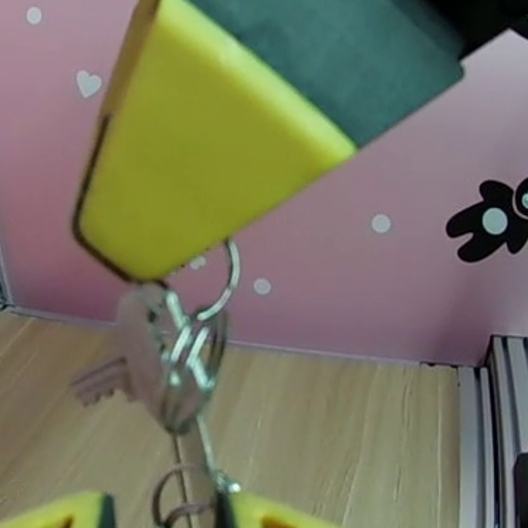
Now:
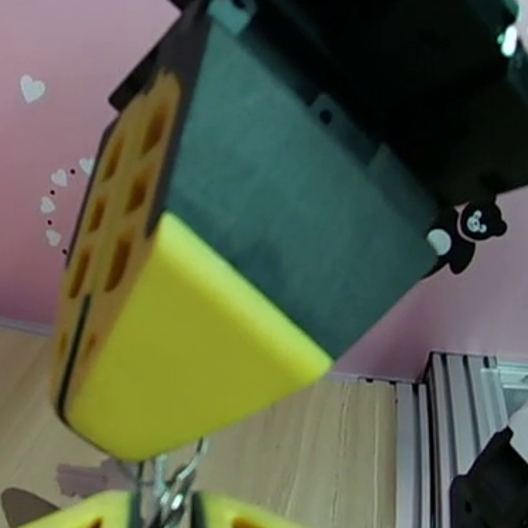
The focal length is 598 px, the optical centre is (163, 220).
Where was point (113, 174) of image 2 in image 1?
moved
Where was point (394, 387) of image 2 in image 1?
[456, 370]
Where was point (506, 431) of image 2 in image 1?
out of view
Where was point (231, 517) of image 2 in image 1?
on the gripper
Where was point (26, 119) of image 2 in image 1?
[83, 114]
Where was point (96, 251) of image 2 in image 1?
moved
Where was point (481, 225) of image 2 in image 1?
out of view
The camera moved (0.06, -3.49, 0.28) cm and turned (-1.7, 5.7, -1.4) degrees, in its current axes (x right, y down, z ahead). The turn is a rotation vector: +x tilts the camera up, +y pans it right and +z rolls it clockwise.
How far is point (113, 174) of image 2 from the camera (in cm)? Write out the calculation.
In image 1: it moved, so can't triangulate
Depth by eye ≈ 11.1 cm
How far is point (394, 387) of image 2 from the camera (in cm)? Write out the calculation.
In image 1: (456, 370)
Lens distortion: too large to triangulate
Depth by eye ≈ 63.4 cm
